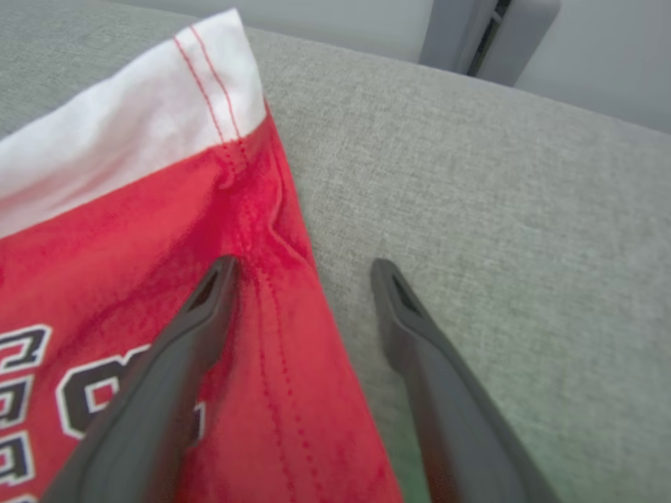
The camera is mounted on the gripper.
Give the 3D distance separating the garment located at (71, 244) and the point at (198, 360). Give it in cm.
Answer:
5.7
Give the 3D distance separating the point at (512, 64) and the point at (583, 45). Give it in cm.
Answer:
6.1
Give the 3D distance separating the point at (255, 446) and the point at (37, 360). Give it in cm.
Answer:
5.9
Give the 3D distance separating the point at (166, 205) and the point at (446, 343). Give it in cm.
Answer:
8.5
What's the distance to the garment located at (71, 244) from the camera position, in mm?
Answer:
93
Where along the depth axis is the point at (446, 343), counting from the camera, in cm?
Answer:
7.7
